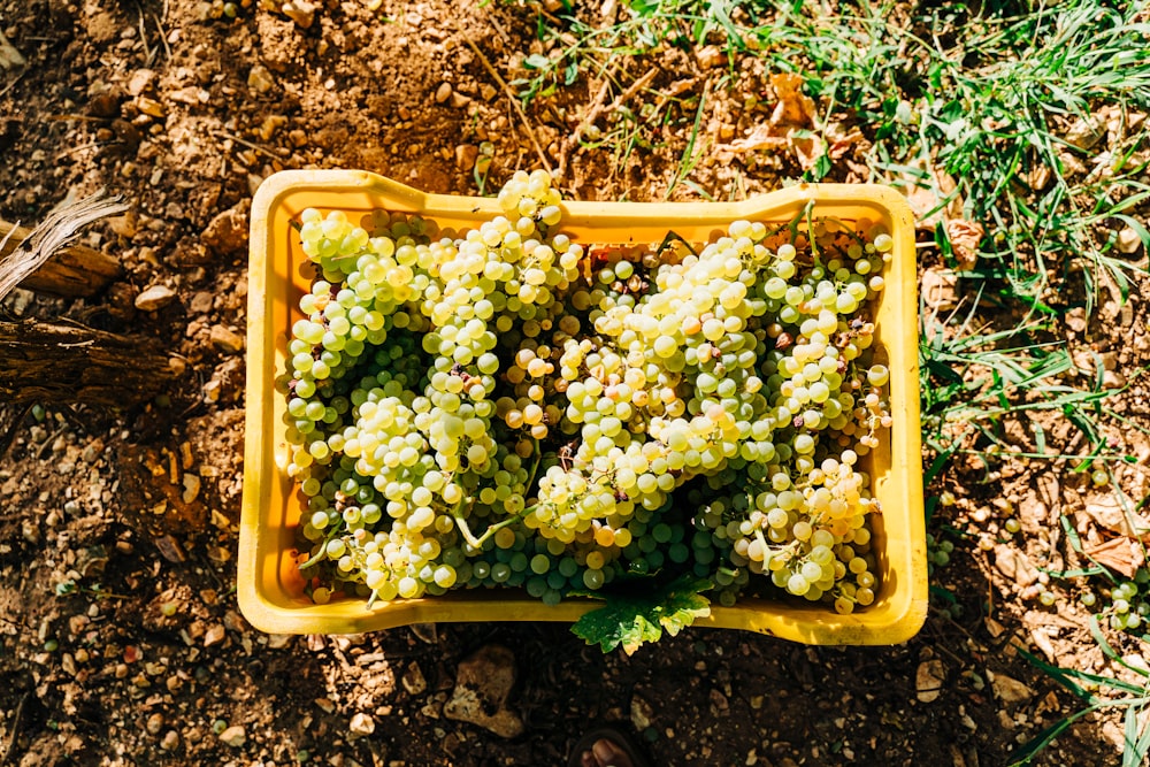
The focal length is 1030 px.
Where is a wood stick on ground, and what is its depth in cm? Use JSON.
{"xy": [512, 101], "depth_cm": 101.1}
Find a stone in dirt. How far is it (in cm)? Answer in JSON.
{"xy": [485, 691], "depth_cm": 95.7}
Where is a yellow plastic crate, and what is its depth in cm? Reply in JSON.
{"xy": [588, 225], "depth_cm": 78.9}
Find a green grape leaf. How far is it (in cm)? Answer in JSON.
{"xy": [644, 615], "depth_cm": 72.4}
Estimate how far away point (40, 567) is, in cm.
98.3
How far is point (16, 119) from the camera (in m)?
1.006
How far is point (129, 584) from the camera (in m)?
0.977
